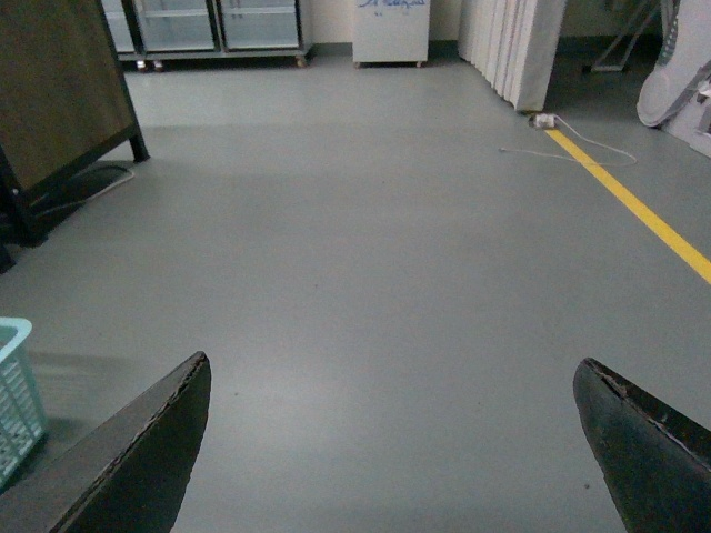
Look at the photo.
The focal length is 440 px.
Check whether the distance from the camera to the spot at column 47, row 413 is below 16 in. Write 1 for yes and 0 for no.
0
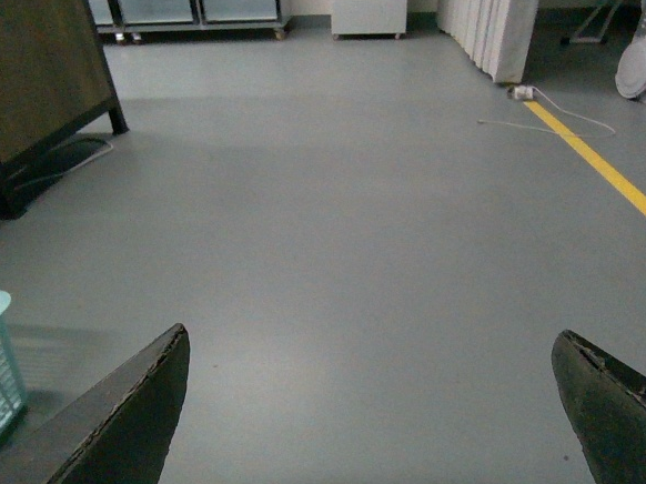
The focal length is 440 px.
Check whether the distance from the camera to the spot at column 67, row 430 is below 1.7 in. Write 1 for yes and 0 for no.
0
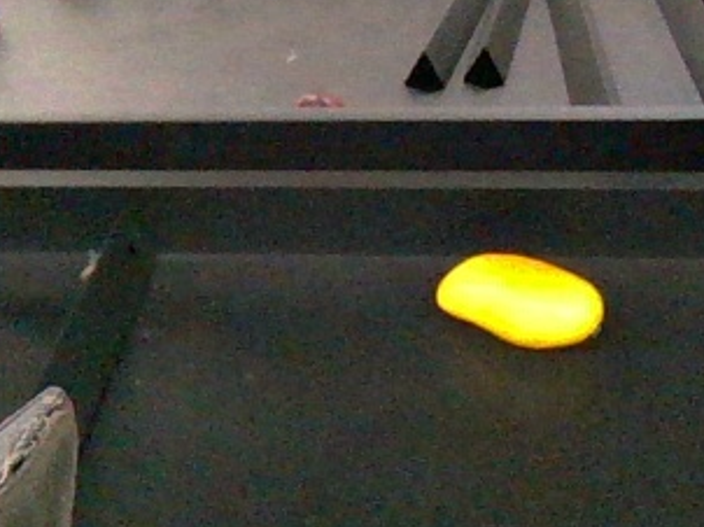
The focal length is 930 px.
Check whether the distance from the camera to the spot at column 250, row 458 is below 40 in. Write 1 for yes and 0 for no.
1
